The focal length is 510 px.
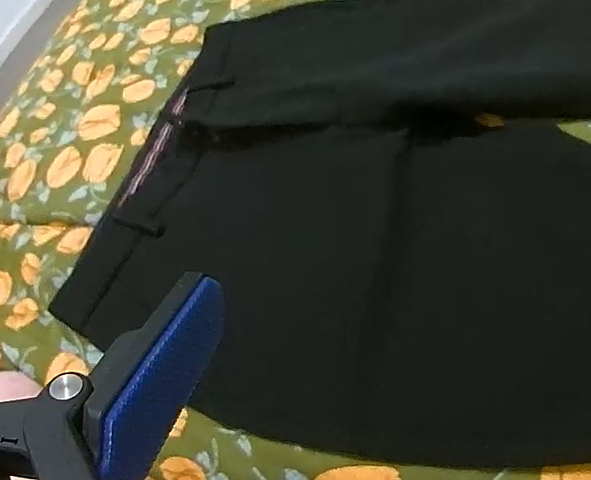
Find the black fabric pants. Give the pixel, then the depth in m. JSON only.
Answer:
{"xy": [519, 216], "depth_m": 0.292}

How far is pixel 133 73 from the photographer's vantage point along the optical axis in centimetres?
53.3

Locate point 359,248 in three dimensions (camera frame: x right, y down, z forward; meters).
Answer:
(0.039, 0.005, 0.312)

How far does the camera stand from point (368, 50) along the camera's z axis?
16.61 inches

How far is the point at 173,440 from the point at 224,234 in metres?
0.144

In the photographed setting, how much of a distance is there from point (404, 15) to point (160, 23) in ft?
1.014

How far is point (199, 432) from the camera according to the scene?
0.294 m

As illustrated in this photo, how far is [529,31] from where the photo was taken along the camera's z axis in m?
0.377

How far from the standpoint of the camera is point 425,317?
0.923 feet

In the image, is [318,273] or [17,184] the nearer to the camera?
[318,273]

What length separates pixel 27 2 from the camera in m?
1.913

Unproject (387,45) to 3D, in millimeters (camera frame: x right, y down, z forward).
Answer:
(78, -171, 419)

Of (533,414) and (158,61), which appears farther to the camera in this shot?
(158,61)

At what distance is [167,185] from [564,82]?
0.324m

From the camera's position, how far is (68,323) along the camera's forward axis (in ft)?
1.140

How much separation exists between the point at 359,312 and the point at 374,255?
0.037 m

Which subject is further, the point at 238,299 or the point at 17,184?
the point at 17,184

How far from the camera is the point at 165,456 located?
0.292 m
